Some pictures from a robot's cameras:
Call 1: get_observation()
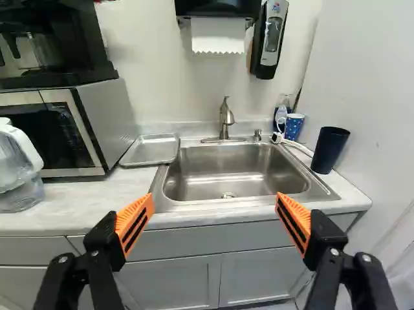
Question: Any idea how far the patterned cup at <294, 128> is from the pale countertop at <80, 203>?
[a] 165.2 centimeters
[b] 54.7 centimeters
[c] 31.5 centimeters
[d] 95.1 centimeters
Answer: d

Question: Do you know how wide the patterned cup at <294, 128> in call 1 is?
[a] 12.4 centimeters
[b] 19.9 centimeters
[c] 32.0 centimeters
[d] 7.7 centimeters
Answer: d

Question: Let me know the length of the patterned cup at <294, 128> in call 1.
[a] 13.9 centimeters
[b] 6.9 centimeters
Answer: a

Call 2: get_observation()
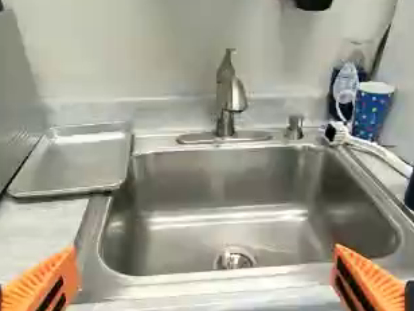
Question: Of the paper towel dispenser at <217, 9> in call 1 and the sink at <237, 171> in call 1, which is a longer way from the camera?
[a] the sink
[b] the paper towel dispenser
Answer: a

